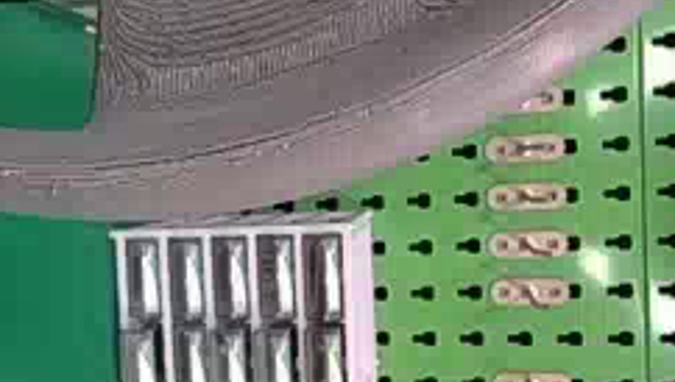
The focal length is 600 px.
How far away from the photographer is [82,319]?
1.657ft

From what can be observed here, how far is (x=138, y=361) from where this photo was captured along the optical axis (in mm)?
525

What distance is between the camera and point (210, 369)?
529mm

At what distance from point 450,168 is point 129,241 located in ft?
1.085

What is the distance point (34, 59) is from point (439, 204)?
0.406m

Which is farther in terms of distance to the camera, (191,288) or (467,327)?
(467,327)

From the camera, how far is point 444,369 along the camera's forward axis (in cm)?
64.8

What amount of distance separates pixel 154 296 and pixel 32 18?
0.254m

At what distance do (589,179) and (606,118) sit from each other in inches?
2.51

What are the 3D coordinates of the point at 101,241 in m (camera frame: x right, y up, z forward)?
(-0.213, -0.045, 0.536)

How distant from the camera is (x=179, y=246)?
534 mm

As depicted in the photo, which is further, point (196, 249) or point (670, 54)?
point (670, 54)

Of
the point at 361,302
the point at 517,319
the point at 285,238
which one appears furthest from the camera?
the point at 517,319

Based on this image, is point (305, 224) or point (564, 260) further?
point (564, 260)

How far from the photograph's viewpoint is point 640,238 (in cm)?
61.2

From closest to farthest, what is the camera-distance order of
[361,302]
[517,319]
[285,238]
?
1. [285,238]
2. [361,302]
3. [517,319]

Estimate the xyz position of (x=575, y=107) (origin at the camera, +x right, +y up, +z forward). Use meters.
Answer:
(0.241, 0.085, 0.617)

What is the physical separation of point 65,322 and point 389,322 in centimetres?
32.9

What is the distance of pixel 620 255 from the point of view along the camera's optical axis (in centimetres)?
61.5

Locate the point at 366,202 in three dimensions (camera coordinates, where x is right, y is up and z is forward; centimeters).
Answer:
(3.1, -1.2, 65.9)

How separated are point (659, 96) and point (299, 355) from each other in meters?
0.433

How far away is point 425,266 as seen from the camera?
2.126ft

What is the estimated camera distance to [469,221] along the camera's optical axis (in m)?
0.639
